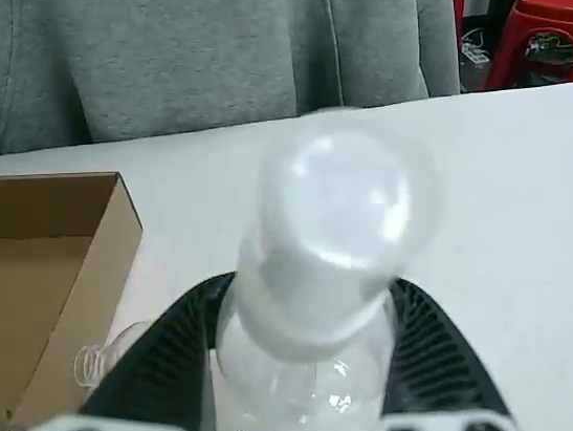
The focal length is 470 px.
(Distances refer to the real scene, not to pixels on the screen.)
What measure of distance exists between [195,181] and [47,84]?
6.14 inches

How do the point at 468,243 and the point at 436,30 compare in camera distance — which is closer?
the point at 468,243

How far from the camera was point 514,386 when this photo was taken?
239 millimetres

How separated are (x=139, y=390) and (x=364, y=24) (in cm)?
38.3

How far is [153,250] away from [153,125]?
0.143 m

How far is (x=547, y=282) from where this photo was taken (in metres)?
0.290

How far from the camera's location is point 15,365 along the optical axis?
0.279m

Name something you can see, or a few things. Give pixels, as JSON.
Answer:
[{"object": "clear bottle", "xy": [301, 378]}]

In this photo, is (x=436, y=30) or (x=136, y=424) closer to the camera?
(x=136, y=424)

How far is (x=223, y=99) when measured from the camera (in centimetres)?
41.9

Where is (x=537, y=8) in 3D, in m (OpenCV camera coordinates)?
(0.699, -0.574, 1.291)

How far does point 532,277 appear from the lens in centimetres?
29.4

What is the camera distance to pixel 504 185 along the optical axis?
35.9 cm

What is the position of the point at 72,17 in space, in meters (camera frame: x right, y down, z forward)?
(-0.161, -0.150, 0.368)

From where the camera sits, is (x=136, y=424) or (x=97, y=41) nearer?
(x=136, y=424)

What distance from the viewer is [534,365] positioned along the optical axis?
0.246 m

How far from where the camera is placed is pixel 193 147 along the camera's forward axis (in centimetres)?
42.3

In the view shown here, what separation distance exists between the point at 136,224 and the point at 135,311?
0.068 metres
